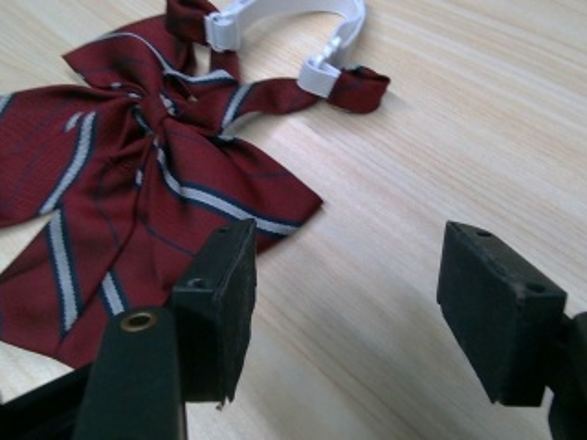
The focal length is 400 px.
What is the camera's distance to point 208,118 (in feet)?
0.474

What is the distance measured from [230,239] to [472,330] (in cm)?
5.4

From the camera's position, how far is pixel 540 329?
2.55 inches

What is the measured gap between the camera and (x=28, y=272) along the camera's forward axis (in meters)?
0.135

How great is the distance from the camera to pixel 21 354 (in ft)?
0.428

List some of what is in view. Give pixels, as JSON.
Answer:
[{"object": "bow tie", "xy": [105, 184]}]

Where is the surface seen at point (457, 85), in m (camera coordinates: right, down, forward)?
(0.063, -0.052, 0.150)

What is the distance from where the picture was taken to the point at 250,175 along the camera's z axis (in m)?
0.139

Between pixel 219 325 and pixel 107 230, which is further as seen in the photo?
pixel 107 230

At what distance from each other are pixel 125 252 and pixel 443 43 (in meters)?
0.146

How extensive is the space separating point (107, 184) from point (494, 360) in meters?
0.132

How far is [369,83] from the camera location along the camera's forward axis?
0.455ft

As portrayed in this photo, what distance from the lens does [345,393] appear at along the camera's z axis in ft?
0.368

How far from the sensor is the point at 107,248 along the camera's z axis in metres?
0.137

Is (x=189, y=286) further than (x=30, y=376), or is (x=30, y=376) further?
(x=30, y=376)

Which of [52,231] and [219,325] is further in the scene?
[52,231]

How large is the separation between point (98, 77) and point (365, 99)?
4.37 inches

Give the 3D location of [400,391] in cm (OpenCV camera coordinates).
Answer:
(3.0, 4.8, 11.0)
